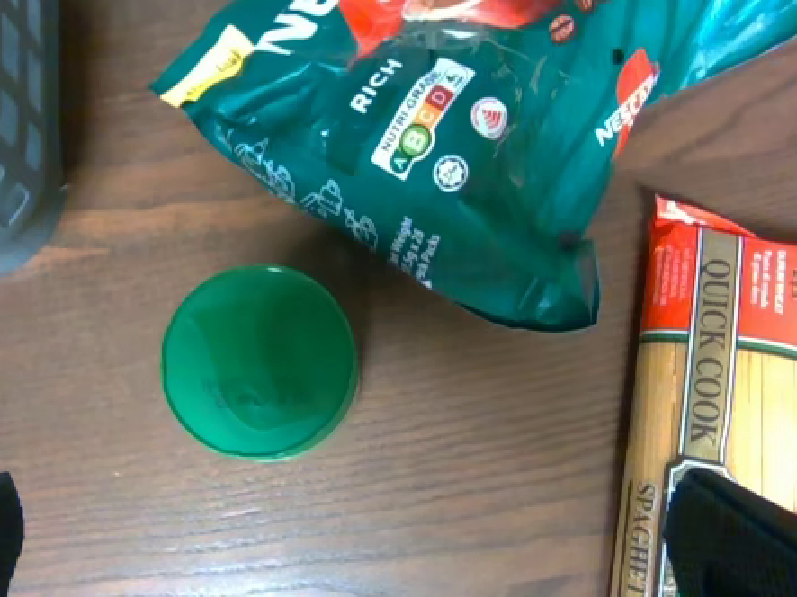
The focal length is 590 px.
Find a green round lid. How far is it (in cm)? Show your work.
Location: (259, 360)
Endpoints: (161, 363), (358, 363)
Apparent span = 358 - 161 = 197 px
Physical span ≈ 6.5 cm
Distance from the camera = focal length · physical span / apparent span = 590 · 6.5 / 197 = 19.5 cm
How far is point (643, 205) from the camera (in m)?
0.288
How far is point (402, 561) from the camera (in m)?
0.254
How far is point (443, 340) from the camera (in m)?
0.276
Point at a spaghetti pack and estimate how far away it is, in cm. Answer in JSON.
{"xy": [743, 437], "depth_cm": 23.0}
